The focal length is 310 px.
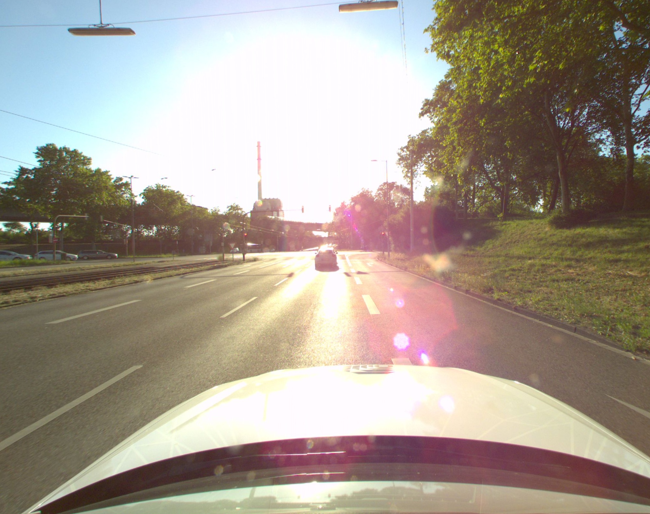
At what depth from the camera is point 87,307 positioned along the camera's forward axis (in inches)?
373

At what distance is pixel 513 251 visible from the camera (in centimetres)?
1673

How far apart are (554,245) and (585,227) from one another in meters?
2.99

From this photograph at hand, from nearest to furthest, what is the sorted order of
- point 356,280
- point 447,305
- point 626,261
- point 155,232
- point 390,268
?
point 447,305 < point 626,261 < point 356,280 < point 390,268 < point 155,232

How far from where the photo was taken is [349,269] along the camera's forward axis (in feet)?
68.8

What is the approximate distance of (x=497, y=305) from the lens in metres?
7.74

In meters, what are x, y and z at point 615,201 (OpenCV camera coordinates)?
(29.74, -5.56, 28.29)

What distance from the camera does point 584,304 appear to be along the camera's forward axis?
639 cm

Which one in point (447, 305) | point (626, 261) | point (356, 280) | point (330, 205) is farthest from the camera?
point (330, 205)

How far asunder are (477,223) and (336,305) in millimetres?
28921

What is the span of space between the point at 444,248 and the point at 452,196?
1959cm

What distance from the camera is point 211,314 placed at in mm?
7780

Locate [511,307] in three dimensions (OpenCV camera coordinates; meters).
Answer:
(4.68, 1.26, 7.33)

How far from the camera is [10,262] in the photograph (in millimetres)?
36130

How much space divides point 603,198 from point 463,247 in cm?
1945

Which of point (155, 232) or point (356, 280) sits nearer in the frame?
point (356, 280)

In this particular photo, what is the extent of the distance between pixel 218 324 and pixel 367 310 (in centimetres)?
330

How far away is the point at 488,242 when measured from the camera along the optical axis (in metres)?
21.9

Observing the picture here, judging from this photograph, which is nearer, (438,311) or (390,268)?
(438,311)

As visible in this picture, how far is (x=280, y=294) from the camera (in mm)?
10686

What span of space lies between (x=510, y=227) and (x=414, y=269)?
11176mm

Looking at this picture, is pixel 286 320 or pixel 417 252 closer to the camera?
pixel 286 320

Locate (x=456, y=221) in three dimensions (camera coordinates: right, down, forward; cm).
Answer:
(1756, -464, 3951)
